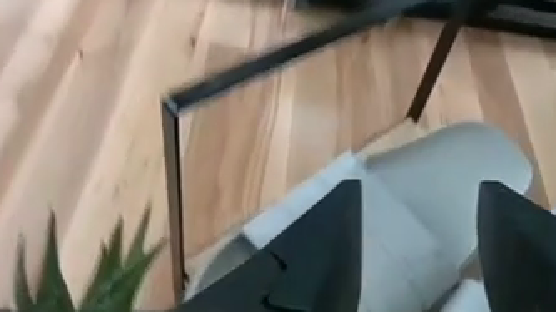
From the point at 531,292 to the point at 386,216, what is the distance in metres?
0.203

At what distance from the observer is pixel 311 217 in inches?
3.45

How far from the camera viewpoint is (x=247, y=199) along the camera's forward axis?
1.315 feet

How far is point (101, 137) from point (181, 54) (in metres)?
0.106

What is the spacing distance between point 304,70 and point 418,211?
23.5 centimetres

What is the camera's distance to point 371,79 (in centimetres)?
49.0

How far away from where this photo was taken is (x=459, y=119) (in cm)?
47.0

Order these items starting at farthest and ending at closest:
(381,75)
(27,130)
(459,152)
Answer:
1. (381,75)
2. (27,130)
3. (459,152)

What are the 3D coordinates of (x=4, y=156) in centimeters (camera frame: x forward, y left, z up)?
(40.6, 18.1, 0.1)

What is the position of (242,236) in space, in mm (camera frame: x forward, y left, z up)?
(304, 17, -43)

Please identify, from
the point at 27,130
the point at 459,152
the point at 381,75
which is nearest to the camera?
the point at 459,152

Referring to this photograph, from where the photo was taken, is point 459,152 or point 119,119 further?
point 119,119

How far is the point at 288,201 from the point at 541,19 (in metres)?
0.430

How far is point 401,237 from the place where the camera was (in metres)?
0.269

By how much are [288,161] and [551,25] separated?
35.6 centimetres

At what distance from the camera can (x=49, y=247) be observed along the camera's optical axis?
368mm

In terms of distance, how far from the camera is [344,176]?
0.958 feet

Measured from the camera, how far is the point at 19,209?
0.382 metres

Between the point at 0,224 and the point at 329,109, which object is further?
the point at 329,109

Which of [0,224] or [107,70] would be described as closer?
[0,224]

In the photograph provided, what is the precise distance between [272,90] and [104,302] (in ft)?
0.683

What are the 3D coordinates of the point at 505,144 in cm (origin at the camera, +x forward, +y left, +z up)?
(36.1, -16.0, 0.7)

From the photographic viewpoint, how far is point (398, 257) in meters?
0.265
